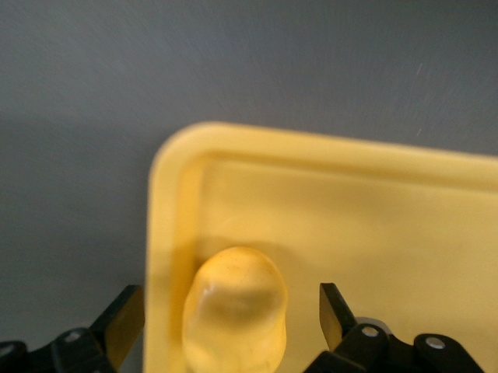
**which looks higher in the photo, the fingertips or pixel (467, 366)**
the fingertips

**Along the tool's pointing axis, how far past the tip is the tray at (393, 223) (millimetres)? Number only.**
41

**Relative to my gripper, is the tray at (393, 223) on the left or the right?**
right

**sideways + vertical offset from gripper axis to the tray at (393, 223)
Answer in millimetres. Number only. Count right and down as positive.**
(106, -36)

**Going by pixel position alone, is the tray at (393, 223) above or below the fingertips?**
above

